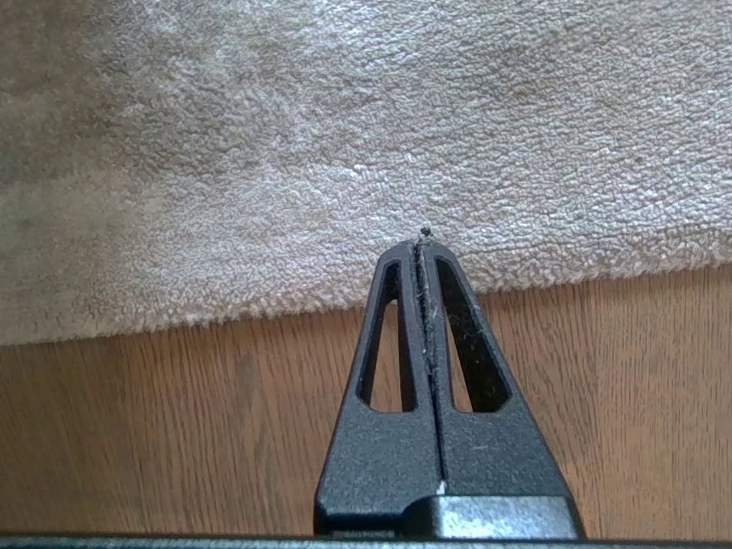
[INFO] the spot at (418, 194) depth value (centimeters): 33.2
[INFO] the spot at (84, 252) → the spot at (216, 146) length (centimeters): 13.4
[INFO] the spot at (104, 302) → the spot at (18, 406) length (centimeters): 13.6
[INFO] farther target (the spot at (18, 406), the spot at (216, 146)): spot at (18, 406)
